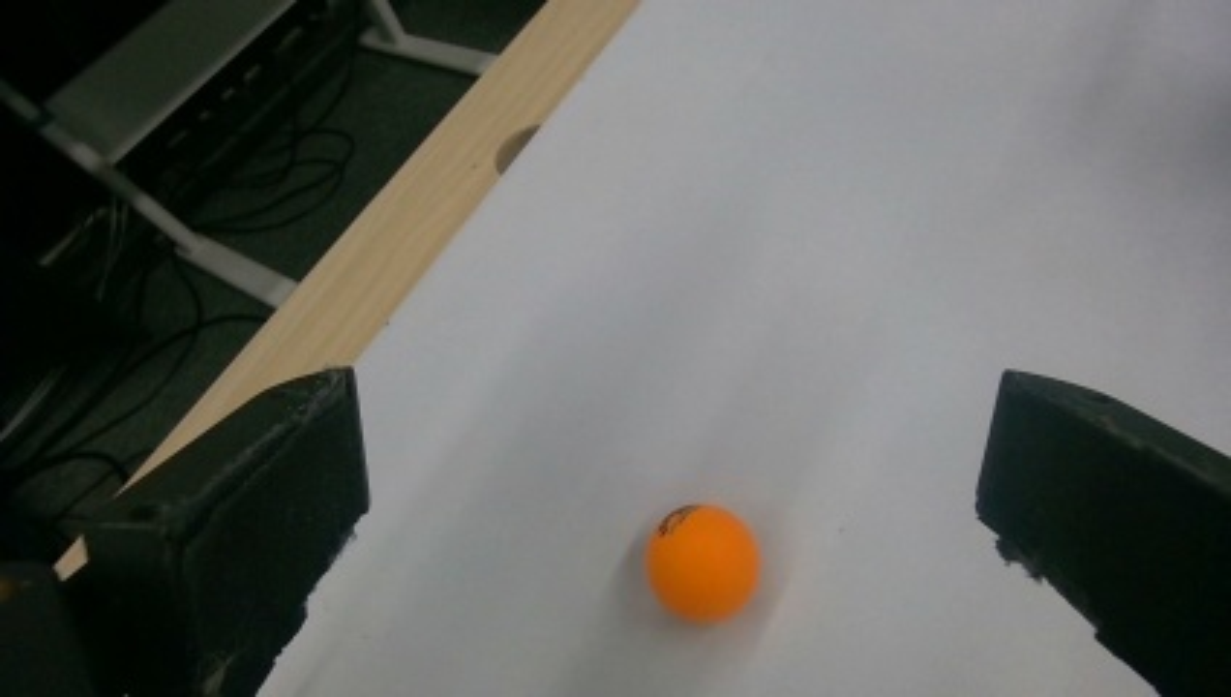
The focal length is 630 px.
Teleop here, how wide is the ball so I can set the jaws (centimeters)? Answer in JSON.
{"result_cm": 3.9}
